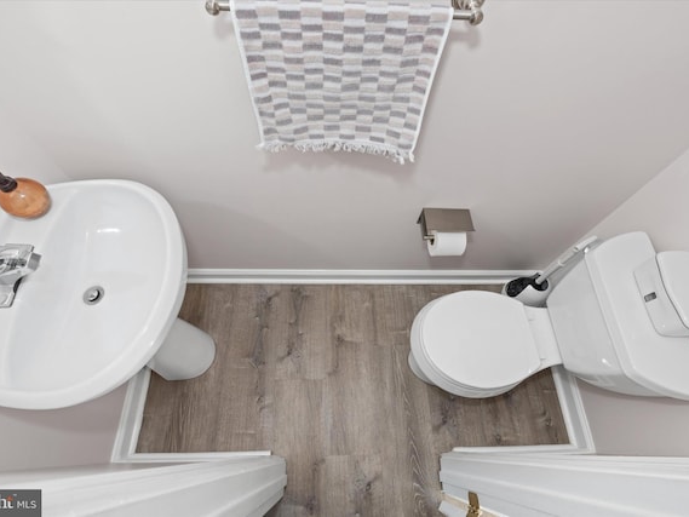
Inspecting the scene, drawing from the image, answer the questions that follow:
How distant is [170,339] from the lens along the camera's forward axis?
130 cm

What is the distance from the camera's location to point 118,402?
1362 mm

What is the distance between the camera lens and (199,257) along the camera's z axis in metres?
1.59

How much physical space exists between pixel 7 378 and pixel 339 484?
1.15 m

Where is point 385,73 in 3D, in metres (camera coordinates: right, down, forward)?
(0.08, -0.38, 0.75)

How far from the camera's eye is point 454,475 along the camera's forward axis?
124 centimetres

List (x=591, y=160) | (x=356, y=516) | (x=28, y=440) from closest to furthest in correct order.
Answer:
(x=28, y=440) → (x=591, y=160) → (x=356, y=516)

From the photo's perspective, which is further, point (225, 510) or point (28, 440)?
point (28, 440)

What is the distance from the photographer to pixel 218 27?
740 millimetres

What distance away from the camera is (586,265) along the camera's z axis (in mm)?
1110

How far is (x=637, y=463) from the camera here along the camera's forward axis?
58 centimetres

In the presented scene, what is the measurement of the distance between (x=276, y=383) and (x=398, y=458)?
1.91 ft

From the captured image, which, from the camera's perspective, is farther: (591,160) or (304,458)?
(304,458)

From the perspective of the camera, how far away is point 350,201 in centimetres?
126

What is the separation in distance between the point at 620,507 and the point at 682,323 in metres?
0.60

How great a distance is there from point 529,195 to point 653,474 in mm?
913

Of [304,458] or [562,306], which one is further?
[304,458]

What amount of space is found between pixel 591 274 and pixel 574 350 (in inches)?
10.2

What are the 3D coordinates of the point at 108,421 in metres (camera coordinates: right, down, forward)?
(-0.84, 0.58, 1.30)

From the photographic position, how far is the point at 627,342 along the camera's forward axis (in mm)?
977

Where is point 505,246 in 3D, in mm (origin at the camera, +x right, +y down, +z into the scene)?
(677, -51, 1538)

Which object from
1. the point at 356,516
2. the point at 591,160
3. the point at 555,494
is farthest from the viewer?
the point at 356,516

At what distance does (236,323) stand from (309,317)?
1.08 feet
